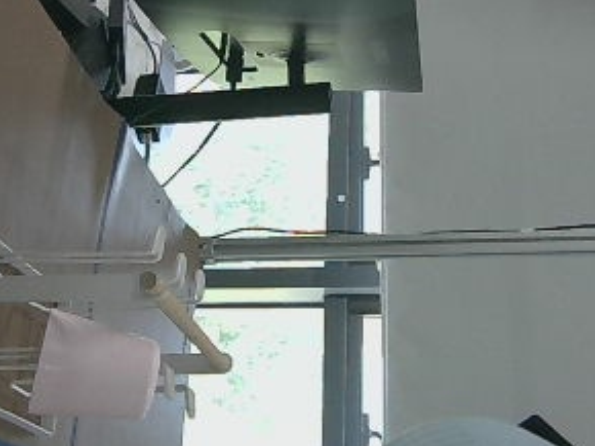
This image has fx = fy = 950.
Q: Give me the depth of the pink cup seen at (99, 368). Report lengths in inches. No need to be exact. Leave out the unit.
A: 26
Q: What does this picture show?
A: It shows a sideways view of a desk by a bright window, with a dark flat panel on a stand and a rack holding a pale pink item.
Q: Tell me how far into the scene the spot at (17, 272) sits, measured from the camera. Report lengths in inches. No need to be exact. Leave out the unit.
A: 33
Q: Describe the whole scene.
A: The view is turned on its side and shows a wooden-looking surface next to a window with greenery outside. A rack with white hooks, a wooden bar and a pale pink item is on one side, and a dark flat panel on a stand with black cables is nearby. A metal pole with a cable along it runs past a plain grey area.
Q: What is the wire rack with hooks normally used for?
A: It is normally used for holding or hanging things such as cups.
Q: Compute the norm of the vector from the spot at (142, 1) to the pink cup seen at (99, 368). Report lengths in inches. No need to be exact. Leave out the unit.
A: 22
